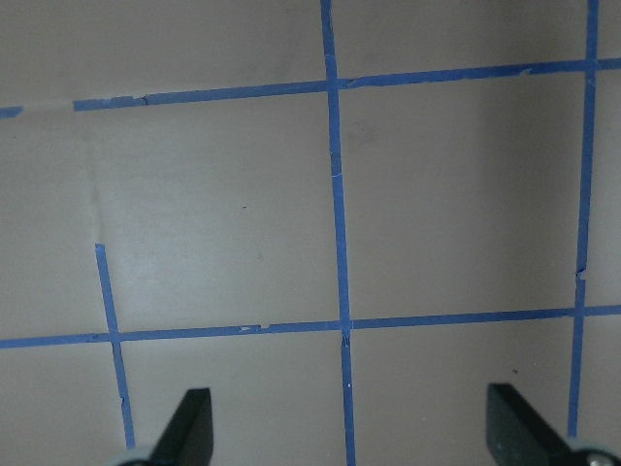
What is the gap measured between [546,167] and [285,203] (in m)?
0.26

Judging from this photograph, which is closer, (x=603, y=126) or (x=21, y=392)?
(x=603, y=126)

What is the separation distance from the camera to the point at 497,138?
1.417ft

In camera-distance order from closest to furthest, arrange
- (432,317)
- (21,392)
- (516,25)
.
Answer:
1. (516,25)
2. (432,317)
3. (21,392)

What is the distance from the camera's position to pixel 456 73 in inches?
16.53

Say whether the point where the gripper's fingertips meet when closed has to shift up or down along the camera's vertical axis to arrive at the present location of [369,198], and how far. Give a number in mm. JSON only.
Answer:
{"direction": "up", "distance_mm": 93}

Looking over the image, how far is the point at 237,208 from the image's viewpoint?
45.4 centimetres

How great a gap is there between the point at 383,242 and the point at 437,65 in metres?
0.17

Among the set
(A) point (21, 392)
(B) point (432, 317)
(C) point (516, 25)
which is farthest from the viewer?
(A) point (21, 392)

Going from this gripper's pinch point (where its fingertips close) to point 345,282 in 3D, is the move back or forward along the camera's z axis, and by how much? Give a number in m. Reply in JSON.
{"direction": "forward", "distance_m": 0.308}

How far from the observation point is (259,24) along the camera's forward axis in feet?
1.36

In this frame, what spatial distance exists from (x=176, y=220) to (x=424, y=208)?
0.25m

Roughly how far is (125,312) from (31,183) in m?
0.16

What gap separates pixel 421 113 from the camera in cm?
42.9

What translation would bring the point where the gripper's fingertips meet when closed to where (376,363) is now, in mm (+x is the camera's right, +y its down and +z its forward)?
(58, 82, 327)

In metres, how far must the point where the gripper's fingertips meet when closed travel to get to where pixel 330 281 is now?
0.31

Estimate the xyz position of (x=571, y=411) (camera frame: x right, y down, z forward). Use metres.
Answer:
(0.286, 0.195, 0.493)

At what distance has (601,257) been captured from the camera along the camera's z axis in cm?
45.5

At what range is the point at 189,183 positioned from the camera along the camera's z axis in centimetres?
45.0

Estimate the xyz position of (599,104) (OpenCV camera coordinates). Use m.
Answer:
(0.271, -0.122, 0.422)

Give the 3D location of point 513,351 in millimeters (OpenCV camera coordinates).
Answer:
(216, 125, 480)

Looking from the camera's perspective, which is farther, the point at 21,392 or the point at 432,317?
the point at 21,392

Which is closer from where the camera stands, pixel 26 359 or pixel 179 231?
pixel 179 231

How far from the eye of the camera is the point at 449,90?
42.4cm

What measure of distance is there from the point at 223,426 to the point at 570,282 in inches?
15.92

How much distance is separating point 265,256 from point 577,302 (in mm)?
328

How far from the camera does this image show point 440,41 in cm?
41.4
